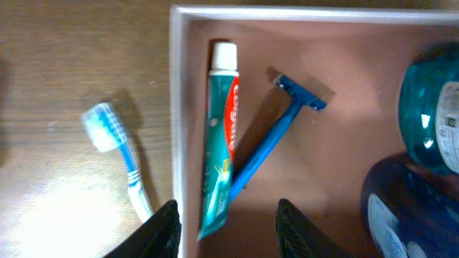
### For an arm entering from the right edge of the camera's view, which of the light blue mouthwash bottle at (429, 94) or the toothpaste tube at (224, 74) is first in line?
the light blue mouthwash bottle

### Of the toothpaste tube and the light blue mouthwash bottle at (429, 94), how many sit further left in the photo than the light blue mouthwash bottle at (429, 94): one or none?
one

